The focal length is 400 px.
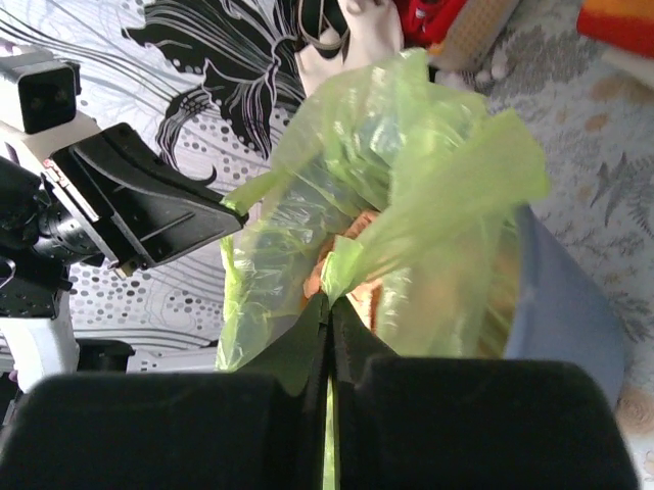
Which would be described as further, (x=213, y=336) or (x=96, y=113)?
(x=213, y=336)

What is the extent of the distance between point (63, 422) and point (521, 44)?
0.652m

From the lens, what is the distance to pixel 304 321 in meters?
0.113

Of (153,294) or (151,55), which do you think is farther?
(153,294)

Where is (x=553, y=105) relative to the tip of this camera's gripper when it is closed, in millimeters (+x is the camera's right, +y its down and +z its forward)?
(273, -195, 327)

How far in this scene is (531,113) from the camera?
19.62 inches

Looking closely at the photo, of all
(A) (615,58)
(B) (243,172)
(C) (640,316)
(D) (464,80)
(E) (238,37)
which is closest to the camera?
(C) (640,316)

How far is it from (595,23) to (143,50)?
680mm

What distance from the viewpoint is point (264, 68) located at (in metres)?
0.795

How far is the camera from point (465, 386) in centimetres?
3.3

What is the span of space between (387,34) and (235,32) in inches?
13.29

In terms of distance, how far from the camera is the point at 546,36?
0.507 metres

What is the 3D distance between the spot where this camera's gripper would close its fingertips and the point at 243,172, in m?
0.751

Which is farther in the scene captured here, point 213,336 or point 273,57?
point 213,336

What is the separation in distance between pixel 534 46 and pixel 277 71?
48.6 cm

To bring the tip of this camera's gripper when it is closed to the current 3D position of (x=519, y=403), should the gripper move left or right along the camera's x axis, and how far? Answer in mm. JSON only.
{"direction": "right", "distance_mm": 16}

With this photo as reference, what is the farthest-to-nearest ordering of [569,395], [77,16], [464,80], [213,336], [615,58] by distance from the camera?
[213,336]
[77,16]
[464,80]
[615,58]
[569,395]

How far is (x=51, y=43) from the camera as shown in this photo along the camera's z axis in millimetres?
635

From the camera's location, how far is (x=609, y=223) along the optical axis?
394 millimetres

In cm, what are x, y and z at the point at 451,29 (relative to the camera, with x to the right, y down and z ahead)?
(16.3, -29.5, 52.3)

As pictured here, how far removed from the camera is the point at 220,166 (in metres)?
0.828

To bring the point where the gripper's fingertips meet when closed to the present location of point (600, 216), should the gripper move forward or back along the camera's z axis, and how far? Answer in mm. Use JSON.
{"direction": "forward", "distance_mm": 253}

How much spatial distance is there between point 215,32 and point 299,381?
81.7 cm

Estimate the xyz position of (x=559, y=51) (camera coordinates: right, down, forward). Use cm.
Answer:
(28.7, -24.8, 48.6)

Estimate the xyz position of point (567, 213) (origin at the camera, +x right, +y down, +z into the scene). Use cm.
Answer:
(26.3, -4.1, 43.2)

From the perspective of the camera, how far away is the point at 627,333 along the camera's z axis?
36.1cm

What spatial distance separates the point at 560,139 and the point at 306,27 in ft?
1.540
